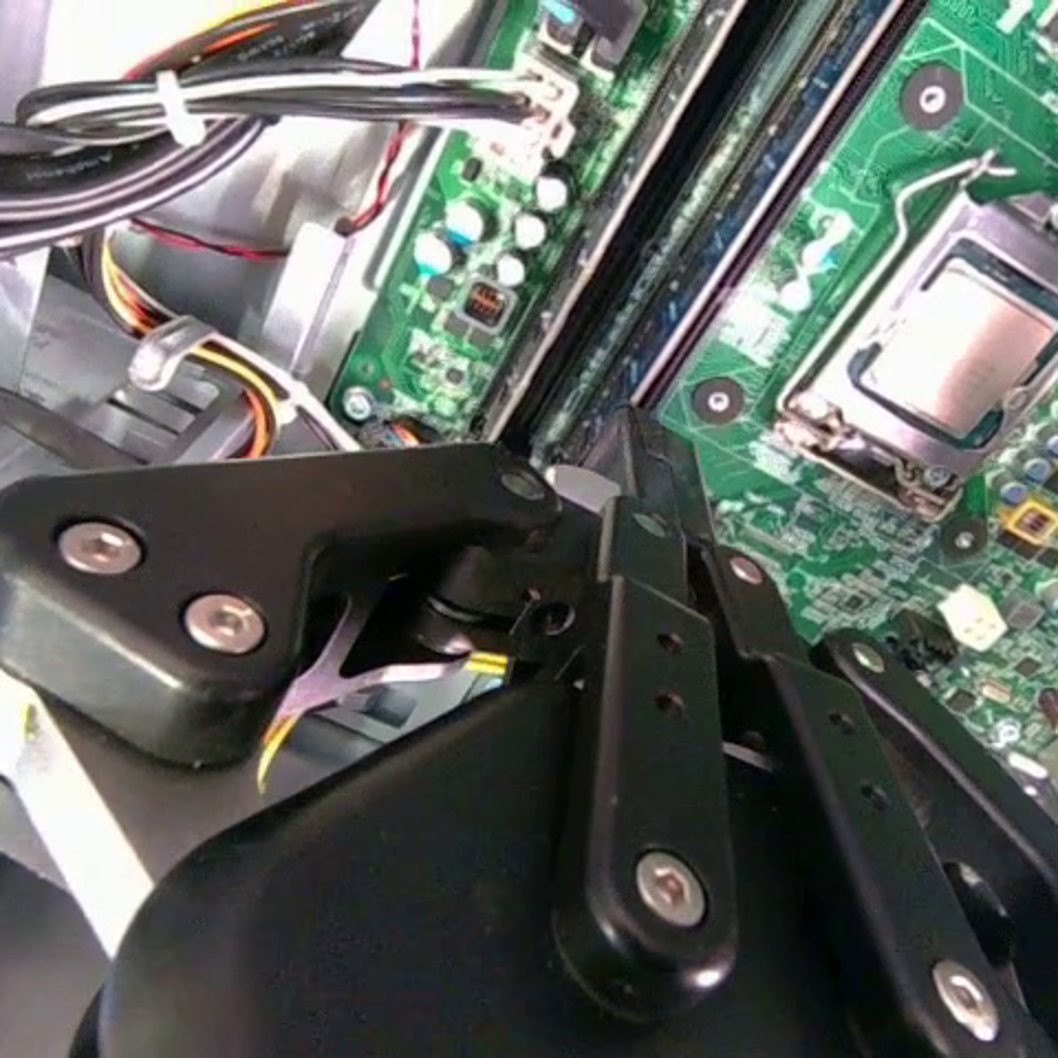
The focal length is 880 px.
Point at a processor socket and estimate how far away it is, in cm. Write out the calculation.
Pixel: (926, 369)
Opposite edges: (840, 472), (1047, 232)
Size in the image = sqrt((1047 - 840)^2 + (472 - 232)^2) = 317 px
True size ≈ 6.7 cm
Distance from the camera = focal length * true size / size in the image = 880 * 6.7 / 317 = 18.6 cm
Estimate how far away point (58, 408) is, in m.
0.174
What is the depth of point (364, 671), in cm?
10.5
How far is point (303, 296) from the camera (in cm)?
20.3
